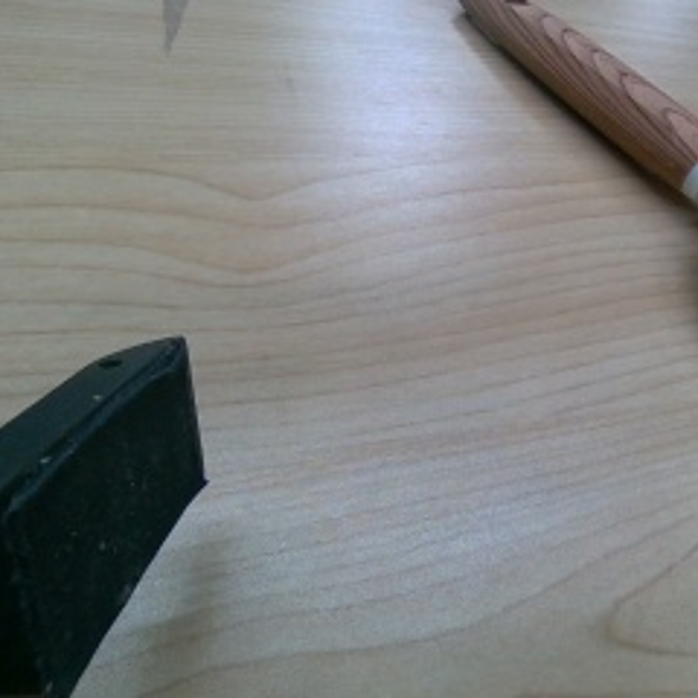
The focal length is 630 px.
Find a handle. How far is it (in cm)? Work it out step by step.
Position in the image: (626, 109)
Edge pixels: (578, 112), (619, 59)
Span in pixels = sqrt((619 - 578)^2 + (112 - 59)^2) = 67 px
True span ≈ 2.0 cm
Depth = focal length * true span / span in pixels = 630 * 2.0 / 67 = 18.8 cm
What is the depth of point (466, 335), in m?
0.148
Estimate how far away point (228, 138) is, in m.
0.172
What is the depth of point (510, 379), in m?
0.143
